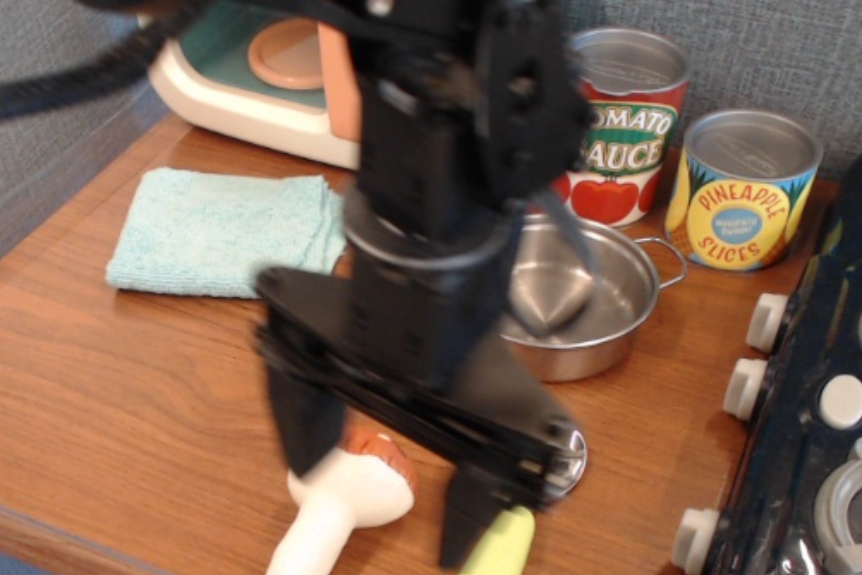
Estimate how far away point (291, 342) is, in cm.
30.4
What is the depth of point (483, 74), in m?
0.203
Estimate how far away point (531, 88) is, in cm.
21.9
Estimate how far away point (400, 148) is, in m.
0.231
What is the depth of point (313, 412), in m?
0.319
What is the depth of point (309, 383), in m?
0.303
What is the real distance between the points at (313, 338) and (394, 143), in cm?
8.6
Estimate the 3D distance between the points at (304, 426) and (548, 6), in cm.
15.3
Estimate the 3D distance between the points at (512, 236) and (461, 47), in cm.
8.3
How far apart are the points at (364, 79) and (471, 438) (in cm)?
10.3
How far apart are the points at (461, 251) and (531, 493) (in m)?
0.076
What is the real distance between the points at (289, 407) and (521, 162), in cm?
11.3
